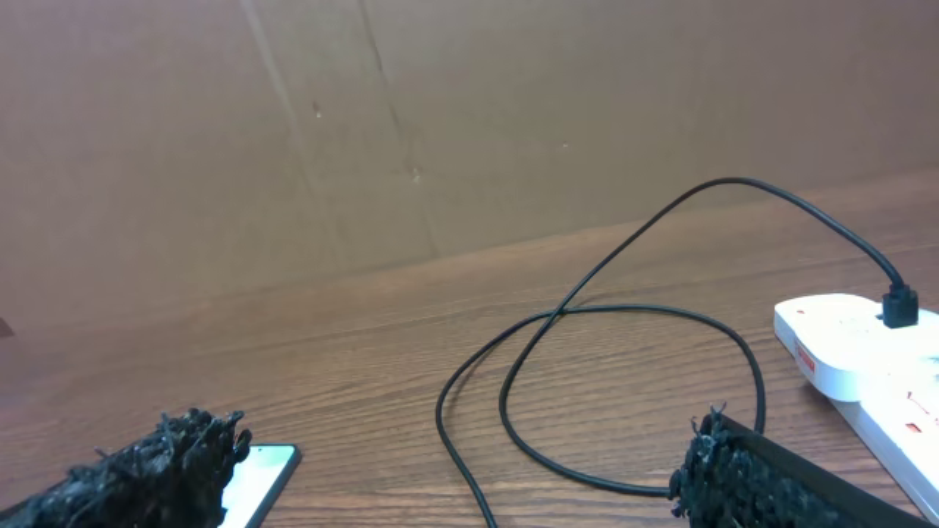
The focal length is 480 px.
- sideways offset the white adapter vs gripper
Give it in millimetres.
= right by 214
- sideways offset the plug vs gripper
Give it in millimetres.
= right by 232
